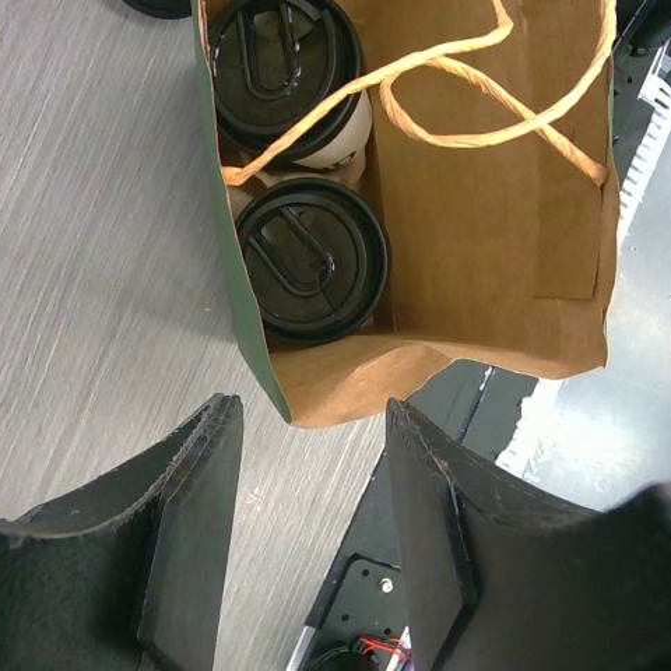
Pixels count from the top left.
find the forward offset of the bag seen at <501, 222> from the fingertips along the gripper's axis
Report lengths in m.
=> 0.119 m.
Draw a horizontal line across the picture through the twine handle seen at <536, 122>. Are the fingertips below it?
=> Yes.
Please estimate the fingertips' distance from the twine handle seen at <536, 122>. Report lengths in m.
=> 0.094 m.
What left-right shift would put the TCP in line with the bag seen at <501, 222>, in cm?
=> Right: 8.5 cm.
